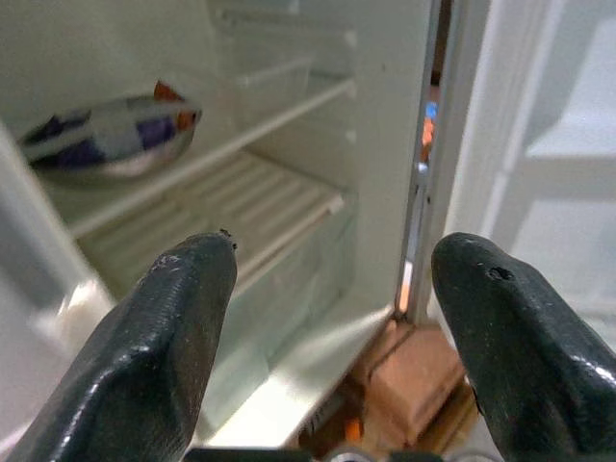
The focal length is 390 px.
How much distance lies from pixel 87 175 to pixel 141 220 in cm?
24.1

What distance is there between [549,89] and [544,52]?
0.126 ft

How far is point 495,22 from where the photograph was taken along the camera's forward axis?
368mm

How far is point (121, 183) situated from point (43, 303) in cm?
14.6

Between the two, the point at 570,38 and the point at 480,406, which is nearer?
the point at 480,406

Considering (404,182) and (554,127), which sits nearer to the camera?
(554,127)

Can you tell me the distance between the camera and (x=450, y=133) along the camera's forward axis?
0.46 meters

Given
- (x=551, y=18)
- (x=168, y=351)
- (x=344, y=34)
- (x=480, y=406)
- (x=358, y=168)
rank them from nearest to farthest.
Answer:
1. (x=168, y=351)
2. (x=480, y=406)
3. (x=551, y=18)
4. (x=344, y=34)
5. (x=358, y=168)

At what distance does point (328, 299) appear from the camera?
26.79 inches

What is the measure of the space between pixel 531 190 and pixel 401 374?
37.3 cm

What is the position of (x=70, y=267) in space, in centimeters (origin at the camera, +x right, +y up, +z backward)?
(-11.4, -1.9, -18.3)

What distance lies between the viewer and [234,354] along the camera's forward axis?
1.639ft

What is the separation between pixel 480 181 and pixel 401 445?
0.54m

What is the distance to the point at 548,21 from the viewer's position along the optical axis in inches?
14.06

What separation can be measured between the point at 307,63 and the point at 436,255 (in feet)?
1.58

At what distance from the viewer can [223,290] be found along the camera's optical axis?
0.302ft

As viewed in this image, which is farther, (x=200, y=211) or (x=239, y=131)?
(x=200, y=211)

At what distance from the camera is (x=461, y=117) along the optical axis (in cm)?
44.2

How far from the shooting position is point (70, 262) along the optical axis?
182mm

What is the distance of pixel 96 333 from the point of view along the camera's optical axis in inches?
2.45

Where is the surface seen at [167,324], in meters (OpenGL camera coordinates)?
(-0.023, -0.015, -0.061)

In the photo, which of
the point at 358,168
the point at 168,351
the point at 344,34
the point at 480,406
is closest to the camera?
the point at 168,351

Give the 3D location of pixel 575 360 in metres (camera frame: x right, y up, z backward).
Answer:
(0.039, -0.020, -0.057)
